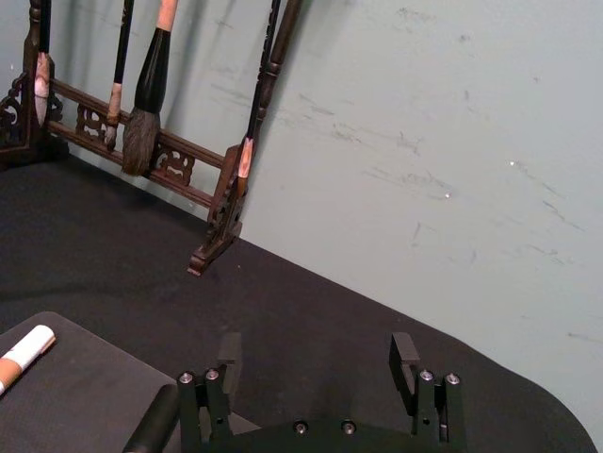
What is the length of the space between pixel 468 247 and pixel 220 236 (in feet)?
0.839

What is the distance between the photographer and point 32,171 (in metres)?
0.418

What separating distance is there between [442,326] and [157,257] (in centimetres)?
31.5

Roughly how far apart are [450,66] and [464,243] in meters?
0.170

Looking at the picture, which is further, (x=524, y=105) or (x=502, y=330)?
(x=502, y=330)

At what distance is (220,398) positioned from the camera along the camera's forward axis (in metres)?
0.129

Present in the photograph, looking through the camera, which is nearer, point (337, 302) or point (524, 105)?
point (524, 105)

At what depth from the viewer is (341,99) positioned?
1.191ft

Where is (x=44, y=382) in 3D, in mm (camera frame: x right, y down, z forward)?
(-157, 96, 227)

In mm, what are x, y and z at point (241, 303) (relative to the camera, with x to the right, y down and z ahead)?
(-54, 72, 351)

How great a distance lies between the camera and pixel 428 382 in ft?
0.447

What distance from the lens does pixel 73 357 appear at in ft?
0.812

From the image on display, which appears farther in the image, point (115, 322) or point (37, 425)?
point (115, 322)

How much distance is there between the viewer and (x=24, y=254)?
31.0 centimetres

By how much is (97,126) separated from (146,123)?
8.7 cm

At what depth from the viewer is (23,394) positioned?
8.57 inches

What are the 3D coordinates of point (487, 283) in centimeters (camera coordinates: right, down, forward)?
(19.5, 5.9, 38.3)

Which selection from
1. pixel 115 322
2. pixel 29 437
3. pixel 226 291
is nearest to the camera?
pixel 29 437

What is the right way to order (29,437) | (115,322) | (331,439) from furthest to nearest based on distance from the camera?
(115,322), (29,437), (331,439)

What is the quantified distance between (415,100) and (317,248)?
0.187 metres

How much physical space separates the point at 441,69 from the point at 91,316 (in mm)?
356

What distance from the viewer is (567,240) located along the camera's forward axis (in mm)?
345

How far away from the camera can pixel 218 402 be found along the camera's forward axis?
0.128 metres
